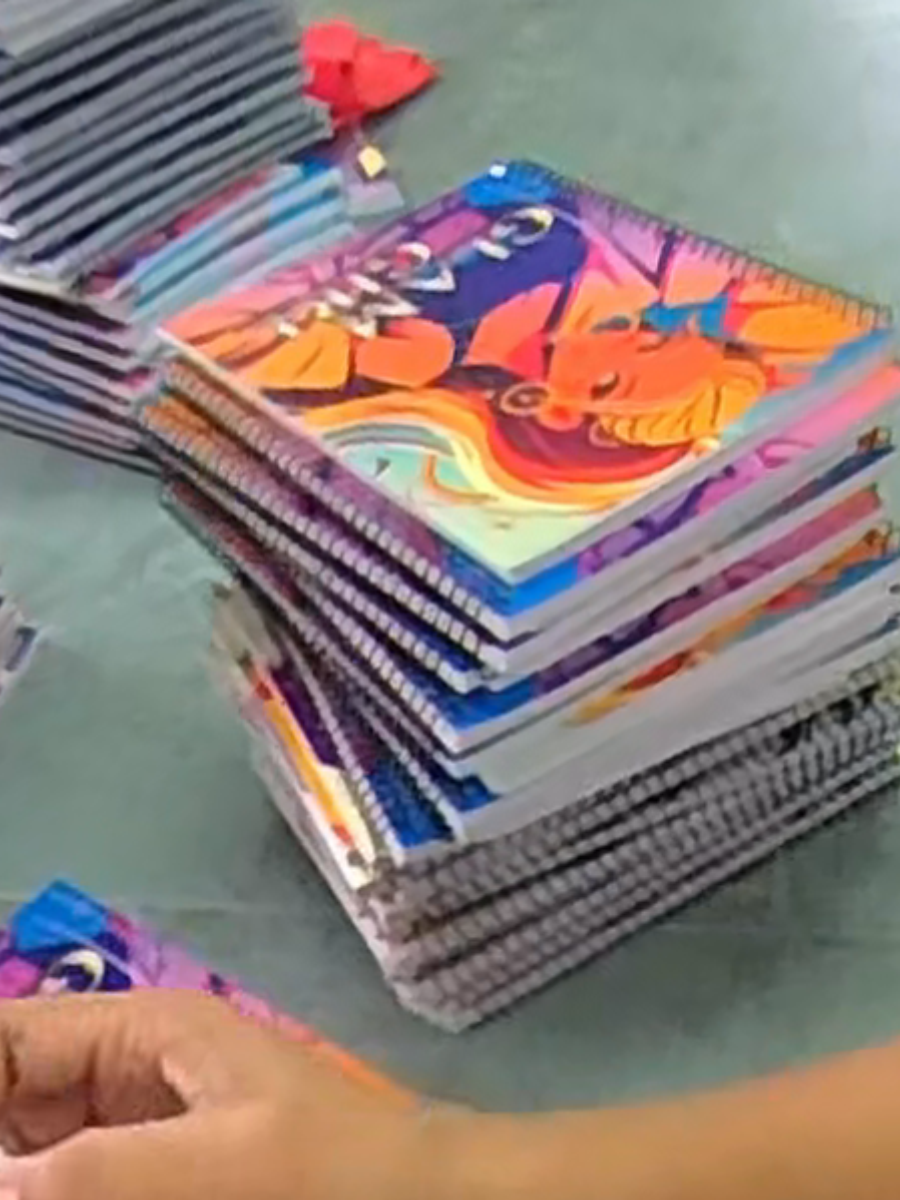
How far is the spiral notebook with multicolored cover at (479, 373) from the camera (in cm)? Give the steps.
Opposite edges: (162, 331), (888, 345)
Real span ≈ 21.7 cm
Apparent span = √((888 − 162)² + (345 − 331)²) = 726 px
Focal length ≈ 1610 px
Distance from the camera = focal length × real span ÷ apparent span = 1610 × 21.7 ÷ 726 = 48.1 cm
